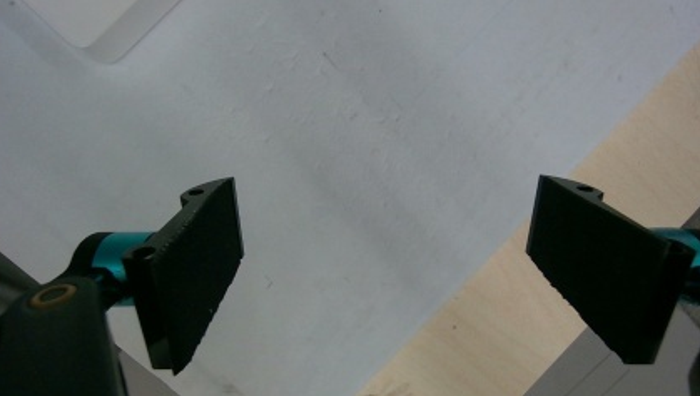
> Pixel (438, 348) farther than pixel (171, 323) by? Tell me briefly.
Close to 20.1 centimetres.
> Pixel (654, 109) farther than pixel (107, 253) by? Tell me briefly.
Close to 19.6 centimetres.
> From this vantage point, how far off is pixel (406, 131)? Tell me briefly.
The depth is 24.8 centimetres.
